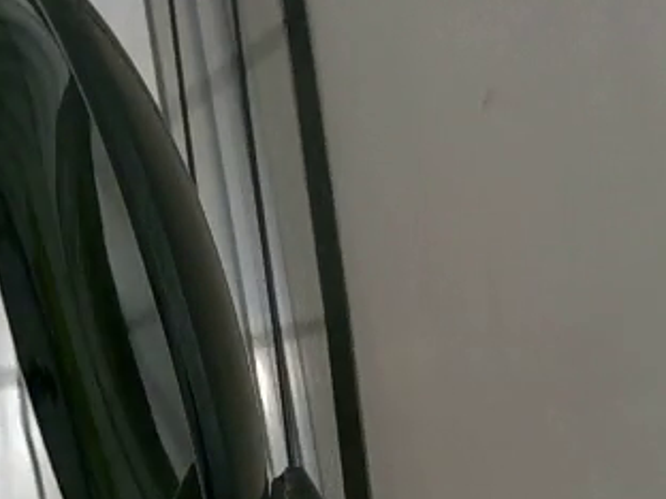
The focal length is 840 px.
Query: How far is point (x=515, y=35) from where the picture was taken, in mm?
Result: 362 mm
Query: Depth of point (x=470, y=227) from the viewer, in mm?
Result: 386 mm
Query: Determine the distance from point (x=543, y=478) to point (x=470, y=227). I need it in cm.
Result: 11.5 cm
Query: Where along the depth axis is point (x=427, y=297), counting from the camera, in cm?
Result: 40.9 cm
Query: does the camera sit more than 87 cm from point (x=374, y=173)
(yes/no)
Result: No
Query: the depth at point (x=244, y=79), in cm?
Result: 43.8 cm
